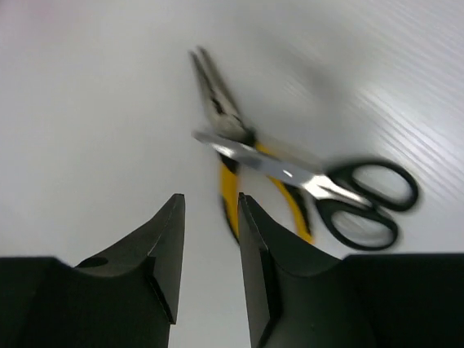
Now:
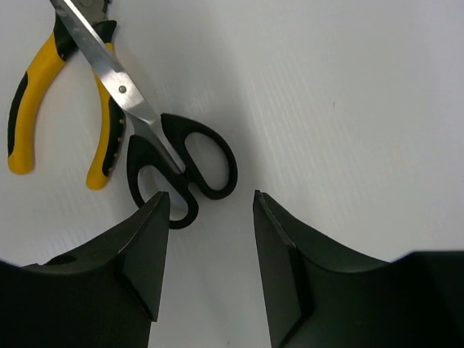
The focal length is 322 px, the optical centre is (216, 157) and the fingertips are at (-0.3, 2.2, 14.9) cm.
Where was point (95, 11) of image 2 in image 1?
[237, 131]
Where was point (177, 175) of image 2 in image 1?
[367, 210]
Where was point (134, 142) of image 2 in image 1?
[319, 204]
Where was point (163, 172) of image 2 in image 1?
[354, 212]
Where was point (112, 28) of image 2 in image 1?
[253, 133]
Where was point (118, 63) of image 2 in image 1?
[274, 158]
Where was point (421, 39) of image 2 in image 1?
out of view
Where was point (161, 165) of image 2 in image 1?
[348, 208]
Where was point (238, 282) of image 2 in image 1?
out of view
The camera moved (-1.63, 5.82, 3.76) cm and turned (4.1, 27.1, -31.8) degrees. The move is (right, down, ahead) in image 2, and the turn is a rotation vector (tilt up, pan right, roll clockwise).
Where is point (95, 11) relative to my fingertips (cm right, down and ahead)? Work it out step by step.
In image 1: (237, 131)
Lens distortion: small
Corrected for the turn = (237, 131) rotated by (-4.1, -27.1, 31.8) degrees = (91, 124)
Shift in y = 124 - 11 = 113 px
Pixels from centre = 124 - 157 = -33 px
Depth = (focal length × move down - pixels from centre × move ahead) / shift = (322 × 5.82 - (-33) × 3.76) / 113 = (1874.04 - (-124.08)) / 113 = 1998.12 / 113 = 17.7 cm
Right of the camera = (x - centre x) × depth / focal length = (95 - 216) × 17.7 / 322 = -6.7 cm
Down from the camera = (y - centre y) × depth / focal length = (11 - 157) × 17.7 / 322 = -8.0 cm
From the fingertips = (right, down, depth) - fingertips = (-6.7, -8.0, 17.7) - (-0.3, 2.2, 14.9) = (-6.4, -10.2, 2.8) cm
Is that point where the fingertips would close? no
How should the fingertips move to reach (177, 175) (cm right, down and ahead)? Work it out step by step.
In image 1: (367, 210)
Lens distortion: small
Corrected for the turn = (367, 210) rotated by (-4.1, -27.1, 31.8) degrees = (160, 256)
Shift in y = 256 - 175 = 81 px
Pixels from centre = 256 - 157 = 99 px
Depth = (focal length × move down - pixels from centre × move ahead) / shift = (322 × 5.82 - 99 × 3.76) / 81 = (1874.04 - 372.24) / 81 = 1501.8 / 81 = 18.5 cm
Right of the camera = (x - centre x) × depth / focal length = (177 - 216) × 18.5 / 322 = -2.2 cm
Down from the camera = (y - centre y) × depth / focal length = (175 - 157) × 18.5 / 322 = 1.0 cm
From the fingertips = (right, down, depth) - fingertips = (-2.2, 1.0, 18.5) - (-0.3, 2.2, 14.9) = (-1.9, -1.2, 3.6) cm
Is that point where the fingertips would close? no
